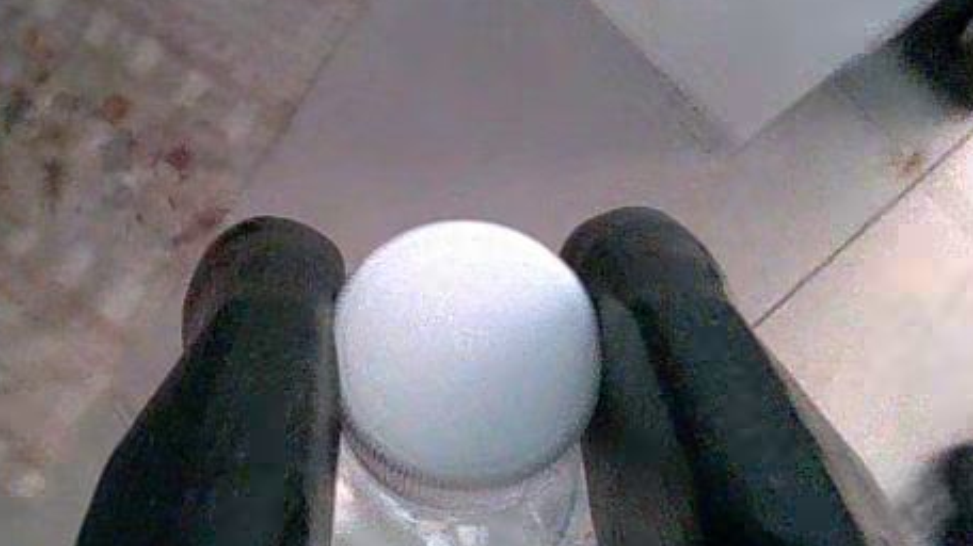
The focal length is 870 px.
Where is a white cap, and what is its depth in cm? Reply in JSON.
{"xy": [464, 325], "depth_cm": 8.5}
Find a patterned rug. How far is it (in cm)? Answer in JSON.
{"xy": [18, 148], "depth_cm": 70.3}
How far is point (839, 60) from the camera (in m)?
0.46
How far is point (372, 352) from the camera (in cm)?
8.4
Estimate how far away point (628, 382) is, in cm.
7.5
